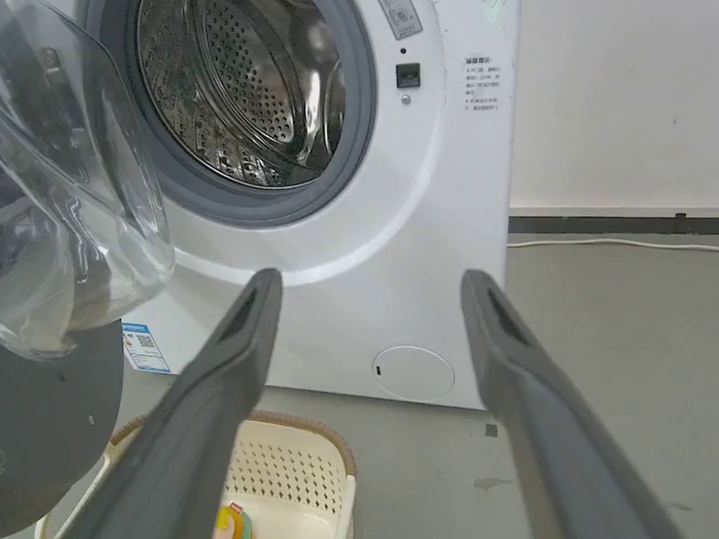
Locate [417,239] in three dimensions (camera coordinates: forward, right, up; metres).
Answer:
(0.491, 0.062, 0.034)

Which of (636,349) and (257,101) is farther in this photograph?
(257,101)

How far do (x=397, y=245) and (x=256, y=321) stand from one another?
41.7cm

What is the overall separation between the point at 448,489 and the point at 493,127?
44.8cm

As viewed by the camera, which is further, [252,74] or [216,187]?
[252,74]

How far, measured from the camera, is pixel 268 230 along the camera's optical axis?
55.8cm

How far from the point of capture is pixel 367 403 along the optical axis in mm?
704

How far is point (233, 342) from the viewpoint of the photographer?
0.09 metres

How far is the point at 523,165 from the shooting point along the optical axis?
956 millimetres

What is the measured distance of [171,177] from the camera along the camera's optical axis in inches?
21.69

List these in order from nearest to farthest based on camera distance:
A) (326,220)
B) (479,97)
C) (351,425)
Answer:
(479,97)
(326,220)
(351,425)

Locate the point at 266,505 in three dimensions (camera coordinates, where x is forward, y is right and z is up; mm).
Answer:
(575, -118, -300)

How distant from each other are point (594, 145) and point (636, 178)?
0.376 feet

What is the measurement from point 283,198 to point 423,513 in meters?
0.42

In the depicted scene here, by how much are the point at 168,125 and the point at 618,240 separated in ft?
2.98

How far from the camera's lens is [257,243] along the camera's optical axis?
0.57m

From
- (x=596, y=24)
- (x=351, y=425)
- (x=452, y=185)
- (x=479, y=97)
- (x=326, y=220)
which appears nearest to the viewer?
(x=479, y=97)

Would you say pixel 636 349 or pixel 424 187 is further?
pixel 636 349

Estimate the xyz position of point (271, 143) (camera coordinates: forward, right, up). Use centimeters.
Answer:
(89.1, -17.7, 25.4)

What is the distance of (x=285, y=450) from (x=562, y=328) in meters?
0.52

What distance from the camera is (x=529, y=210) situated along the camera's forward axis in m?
1.01

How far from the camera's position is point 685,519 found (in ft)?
1.68

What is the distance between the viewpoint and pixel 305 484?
1.800ft
